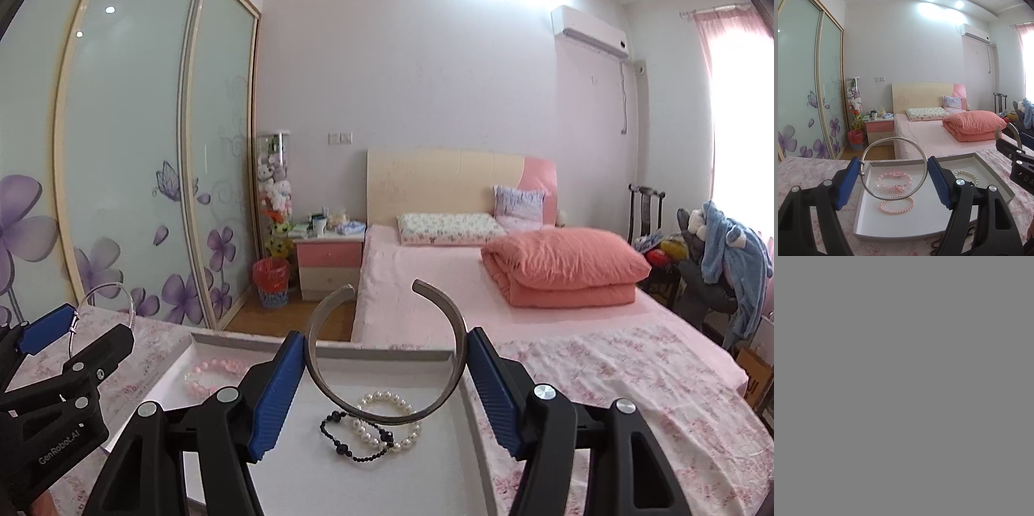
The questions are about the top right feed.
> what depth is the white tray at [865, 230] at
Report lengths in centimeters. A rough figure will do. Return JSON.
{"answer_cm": 15}
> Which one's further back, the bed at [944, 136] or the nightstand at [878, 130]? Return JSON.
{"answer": "nightstand"}
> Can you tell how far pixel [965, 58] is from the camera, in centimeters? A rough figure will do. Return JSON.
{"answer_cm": 207}
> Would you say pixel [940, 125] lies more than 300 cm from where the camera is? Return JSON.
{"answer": false}
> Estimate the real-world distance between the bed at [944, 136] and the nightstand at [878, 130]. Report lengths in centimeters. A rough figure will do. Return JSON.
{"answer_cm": 105}
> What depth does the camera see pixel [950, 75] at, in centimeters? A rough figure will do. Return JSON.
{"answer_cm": 215}
